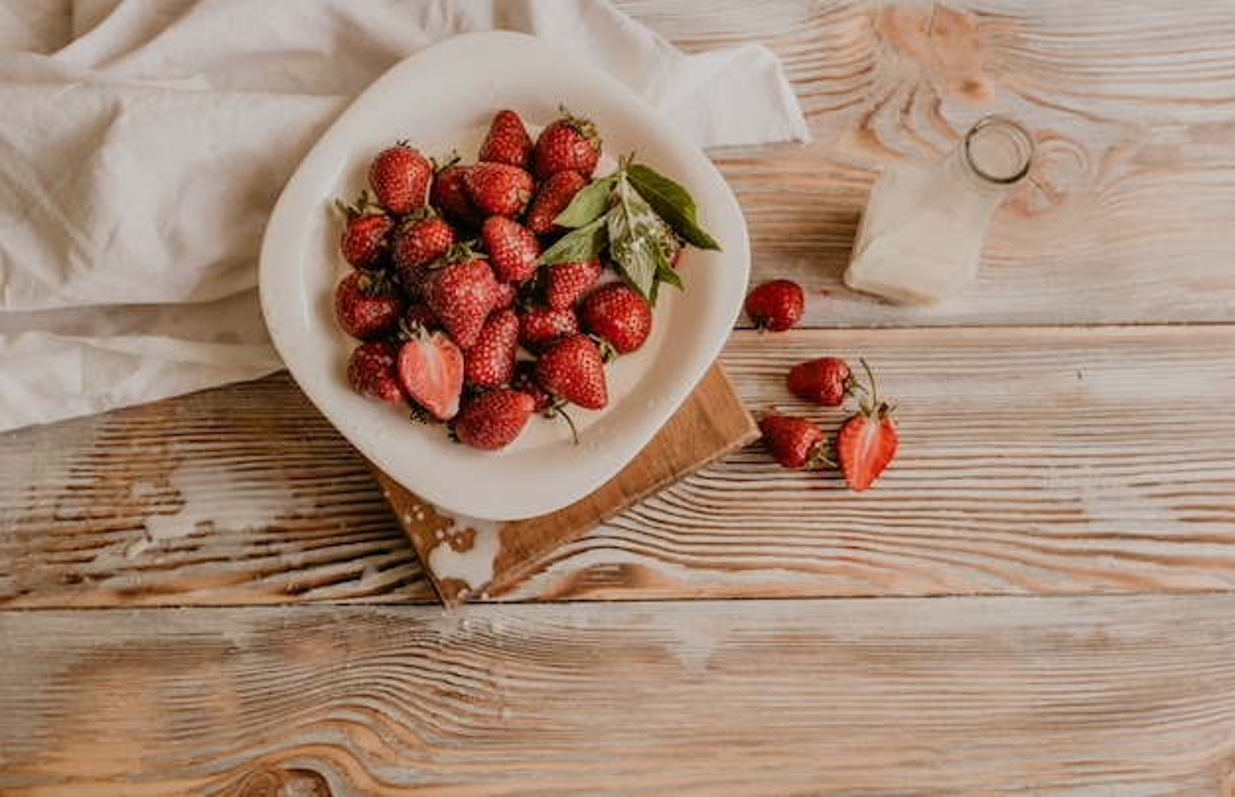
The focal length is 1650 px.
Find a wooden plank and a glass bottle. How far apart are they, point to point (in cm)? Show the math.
Wooden plank: at (555, 529), depth ≈ 83.6 cm
Glass bottle: at (938, 216), depth ≈ 84.6 cm
Offset across the image ≈ 25.3 cm
Depth offset = 84.6 − 83.6 = 1.0 cm
Total distance = √(offset across the image² + depth offset²) = √(25.3² + 1.0²) = 25.3 cm
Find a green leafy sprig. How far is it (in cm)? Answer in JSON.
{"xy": [632, 225], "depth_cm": 77.9}
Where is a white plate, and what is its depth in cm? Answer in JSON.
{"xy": [435, 127], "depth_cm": 84.0}
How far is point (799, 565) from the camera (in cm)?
87.4
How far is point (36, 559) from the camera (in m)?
0.853
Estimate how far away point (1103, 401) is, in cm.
90.2
